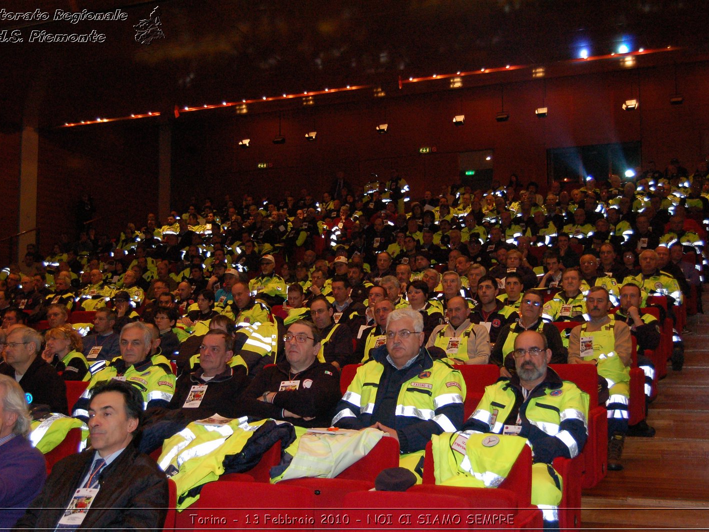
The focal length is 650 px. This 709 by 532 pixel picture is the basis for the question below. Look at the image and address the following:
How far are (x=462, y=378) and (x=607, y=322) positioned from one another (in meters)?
1.89

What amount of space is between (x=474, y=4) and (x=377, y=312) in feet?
17.5

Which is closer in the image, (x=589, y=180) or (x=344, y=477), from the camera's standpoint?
(x=344, y=477)

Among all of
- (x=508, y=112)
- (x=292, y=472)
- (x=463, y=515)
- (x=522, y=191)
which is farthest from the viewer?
(x=508, y=112)

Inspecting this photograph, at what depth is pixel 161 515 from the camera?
207cm

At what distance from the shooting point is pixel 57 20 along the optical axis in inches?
330

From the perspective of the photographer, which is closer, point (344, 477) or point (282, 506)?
point (282, 506)

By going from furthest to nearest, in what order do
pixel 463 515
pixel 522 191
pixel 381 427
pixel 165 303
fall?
pixel 522 191, pixel 165 303, pixel 381 427, pixel 463 515

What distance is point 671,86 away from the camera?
1312cm

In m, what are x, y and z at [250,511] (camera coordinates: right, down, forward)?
(-0.31, 0.73, 1.93)

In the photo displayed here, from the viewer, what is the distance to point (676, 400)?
477 centimetres

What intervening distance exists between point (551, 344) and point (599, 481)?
3.26 feet

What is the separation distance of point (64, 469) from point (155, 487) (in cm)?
44

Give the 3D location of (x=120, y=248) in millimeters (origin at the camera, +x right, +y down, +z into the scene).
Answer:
(-4358, -331, 12110)

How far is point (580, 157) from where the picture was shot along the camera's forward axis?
13.8 meters

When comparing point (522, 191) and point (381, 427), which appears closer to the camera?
point (381, 427)

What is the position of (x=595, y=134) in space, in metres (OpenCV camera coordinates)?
(5.04, -2.75, 13.62)

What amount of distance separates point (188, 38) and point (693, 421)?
26.2 feet

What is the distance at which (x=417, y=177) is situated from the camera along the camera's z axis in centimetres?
1505

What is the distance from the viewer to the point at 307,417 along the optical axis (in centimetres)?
336

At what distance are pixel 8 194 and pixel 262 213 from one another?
5272 millimetres

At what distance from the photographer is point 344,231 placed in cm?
1143

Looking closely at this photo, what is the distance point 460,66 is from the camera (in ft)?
37.7
